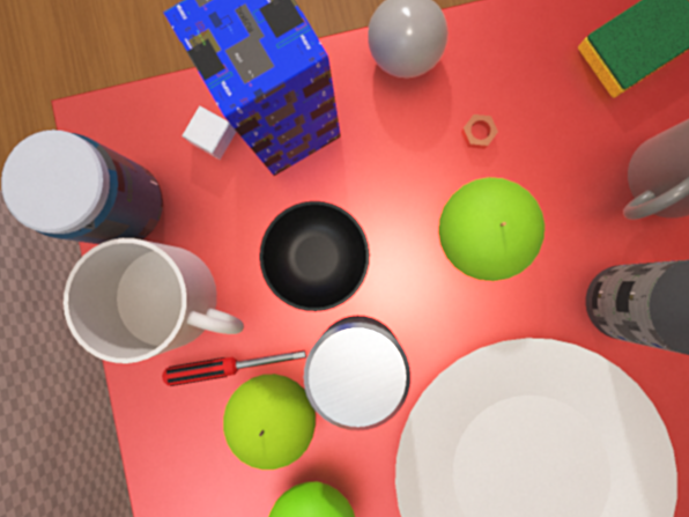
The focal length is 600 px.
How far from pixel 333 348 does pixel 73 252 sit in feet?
2.404

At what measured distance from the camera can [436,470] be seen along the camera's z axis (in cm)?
50.7

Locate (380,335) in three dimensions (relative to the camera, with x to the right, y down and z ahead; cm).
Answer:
(2.5, 5.3, 41.3)

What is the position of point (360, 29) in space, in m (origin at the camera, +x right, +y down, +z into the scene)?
(0.014, -0.204, 0.534)

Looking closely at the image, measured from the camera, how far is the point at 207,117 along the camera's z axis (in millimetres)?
505

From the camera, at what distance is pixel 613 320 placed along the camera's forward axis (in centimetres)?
46.6

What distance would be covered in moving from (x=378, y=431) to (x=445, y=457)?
0.196ft

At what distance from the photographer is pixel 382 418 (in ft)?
1.346

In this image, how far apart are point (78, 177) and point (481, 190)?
290 millimetres

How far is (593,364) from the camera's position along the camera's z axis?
0.501m

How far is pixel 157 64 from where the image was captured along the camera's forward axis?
1.480 m

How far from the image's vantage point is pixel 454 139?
0.527m

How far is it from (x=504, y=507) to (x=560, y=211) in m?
0.255

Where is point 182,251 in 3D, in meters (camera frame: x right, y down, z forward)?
(-0.135, -0.006, 0.500)

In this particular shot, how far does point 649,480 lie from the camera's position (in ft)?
1.634

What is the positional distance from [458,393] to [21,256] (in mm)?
649

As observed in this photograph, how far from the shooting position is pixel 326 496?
1.546 feet

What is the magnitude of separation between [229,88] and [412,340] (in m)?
0.275
